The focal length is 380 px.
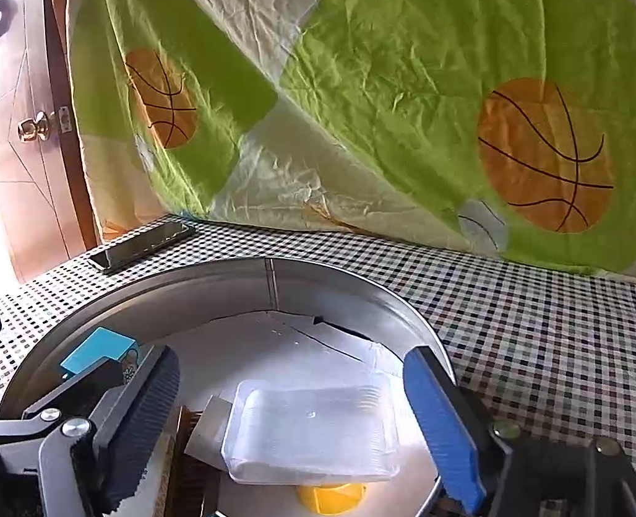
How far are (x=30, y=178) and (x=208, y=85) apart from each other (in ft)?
2.085

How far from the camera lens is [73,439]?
2.62 inches

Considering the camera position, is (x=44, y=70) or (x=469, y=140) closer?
(x=469, y=140)

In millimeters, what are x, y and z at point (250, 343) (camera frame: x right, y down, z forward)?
(-54, 70, 303)

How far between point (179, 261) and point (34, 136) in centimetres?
50.4

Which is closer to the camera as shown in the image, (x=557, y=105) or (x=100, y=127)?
(x=557, y=105)

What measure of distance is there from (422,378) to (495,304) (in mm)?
277

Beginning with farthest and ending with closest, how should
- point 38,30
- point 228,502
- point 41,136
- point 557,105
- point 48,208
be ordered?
1. point 48,208
2. point 41,136
3. point 38,30
4. point 557,105
5. point 228,502

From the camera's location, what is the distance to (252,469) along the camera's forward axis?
0.151 m

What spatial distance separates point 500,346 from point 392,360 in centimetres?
10.5

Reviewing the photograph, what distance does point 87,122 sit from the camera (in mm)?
572

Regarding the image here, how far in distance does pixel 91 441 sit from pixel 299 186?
0.445 m

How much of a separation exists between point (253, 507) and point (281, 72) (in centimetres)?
43.8

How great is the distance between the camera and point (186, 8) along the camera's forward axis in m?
0.431

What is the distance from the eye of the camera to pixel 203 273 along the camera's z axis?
1.035 ft

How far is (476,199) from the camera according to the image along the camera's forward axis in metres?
0.394

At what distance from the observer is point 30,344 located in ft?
1.005

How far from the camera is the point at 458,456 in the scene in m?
0.077

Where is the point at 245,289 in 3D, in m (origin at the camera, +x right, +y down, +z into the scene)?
(-0.063, 0.027, 0.324)

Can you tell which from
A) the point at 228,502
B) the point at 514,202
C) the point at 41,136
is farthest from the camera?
the point at 41,136

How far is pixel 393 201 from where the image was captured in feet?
1.477

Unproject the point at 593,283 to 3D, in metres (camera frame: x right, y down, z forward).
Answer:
(0.318, 0.031, 0.353)

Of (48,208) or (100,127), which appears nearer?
(100,127)
